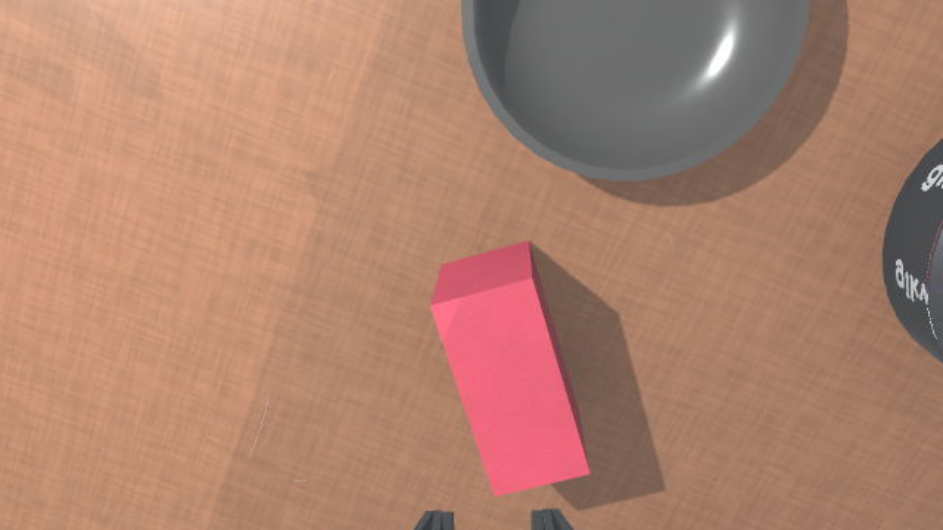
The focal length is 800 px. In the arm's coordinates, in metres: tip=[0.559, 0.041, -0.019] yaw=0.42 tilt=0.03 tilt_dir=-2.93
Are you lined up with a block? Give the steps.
Block: at (510, 368)
Spot straight below the gripper: (496, 389)
Offset right in the picture ≈ 0.004 m
Offset up in the picture ≈ 0.006 m
Picture right, in the arm's axes = (cos(yaw), sin(yaw)) = (cos(0.42), sin(0.42)) = (0.913, 0.408)
Picture up, in the arm's axes = (-sin(yaw), cos(yaw)) = (-0.408, 0.913)
Move = offset right × picture right + offset up × picture up = 0.004 × (0.913, 0.408) + 0.006 × (-0.408, 0.913) = (0.001, 0.007) m
New position = tip + move = (0.559, 0.041) + (0.001, 0.007) = (0.560, 0.048) m
Length of the move = √(0.001² + 0.007²) = 0.007 m
Lined up (within 0.02 m)? 0.007 < 0.02, so yes
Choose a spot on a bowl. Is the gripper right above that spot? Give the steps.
Bowl: at (631, 77)
Spot straight below the gripper: (496, 389)
Offset right in the picture ≈ 0.038 m
Offset up in the picture ≈ 0.078 m
Picture right, in the arm's axes = (cos(yaw), sin(yaw)) = (cos(0.42), sin(0.42)) = (0.913, 0.408)
Picture up, in the arm's axes = (-sin(yaw), cos(yaw)) = (-0.408, 0.913)
Move = offset right × picture right + offset up × picture up = 0.038 × (0.913, 0.408) + 0.078 × (-0.408, 0.913) = (0.003, 0.087) m
New position = tip + move = (0.559, 0.041) + (0.003, 0.087) = (0.562, 0.128) m
Length of the move = √(0.003² + 0.087²) = 0.087 m
Lined up (within 0.02 m)? 0.087 ≥ 0.02, so no
